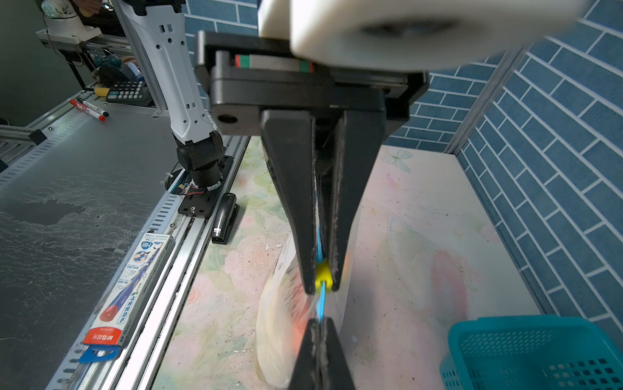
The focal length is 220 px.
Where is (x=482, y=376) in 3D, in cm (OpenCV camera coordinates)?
(28.4, 27.6, 37.5)

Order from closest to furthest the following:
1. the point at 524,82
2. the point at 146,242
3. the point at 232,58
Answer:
the point at 232,58 → the point at 146,242 → the point at 524,82

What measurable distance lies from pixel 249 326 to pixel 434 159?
71.8 centimetres

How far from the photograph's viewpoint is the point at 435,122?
29.65 inches

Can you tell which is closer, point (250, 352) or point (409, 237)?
point (250, 352)

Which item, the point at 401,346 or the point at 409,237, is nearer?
the point at 401,346

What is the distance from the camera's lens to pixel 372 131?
9.4cm

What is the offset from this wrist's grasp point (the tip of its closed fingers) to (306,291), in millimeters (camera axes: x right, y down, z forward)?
(-4, -10, 16)

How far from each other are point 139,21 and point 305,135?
1.145 feet

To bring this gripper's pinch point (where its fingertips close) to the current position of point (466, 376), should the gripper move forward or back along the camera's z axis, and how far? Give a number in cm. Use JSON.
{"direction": "forward", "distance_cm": 19.0}

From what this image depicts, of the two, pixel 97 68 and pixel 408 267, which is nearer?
pixel 408 267

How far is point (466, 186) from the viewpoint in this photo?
26.92 inches

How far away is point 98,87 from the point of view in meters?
0.727

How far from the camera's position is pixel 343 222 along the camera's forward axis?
10.6 centimetres

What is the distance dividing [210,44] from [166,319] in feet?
1.433

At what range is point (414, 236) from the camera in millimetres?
541

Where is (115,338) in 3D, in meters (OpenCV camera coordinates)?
(-0.303, 0.187, 0.328)

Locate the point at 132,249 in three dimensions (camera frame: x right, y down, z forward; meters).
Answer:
(-0.366, 0.083, 0.433)

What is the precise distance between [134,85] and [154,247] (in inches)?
24.52

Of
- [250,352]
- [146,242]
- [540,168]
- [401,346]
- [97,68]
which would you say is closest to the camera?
[250,352]

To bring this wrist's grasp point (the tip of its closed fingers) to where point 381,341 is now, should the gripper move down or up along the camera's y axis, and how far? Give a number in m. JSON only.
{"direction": "down", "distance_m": 0.177}

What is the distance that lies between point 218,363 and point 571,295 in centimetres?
67.2

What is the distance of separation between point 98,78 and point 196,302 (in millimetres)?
874

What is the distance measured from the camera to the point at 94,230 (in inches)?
17.65

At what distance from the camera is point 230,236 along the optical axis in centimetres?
48.1

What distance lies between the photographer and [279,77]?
0.268ft

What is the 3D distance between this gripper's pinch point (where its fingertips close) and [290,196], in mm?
54
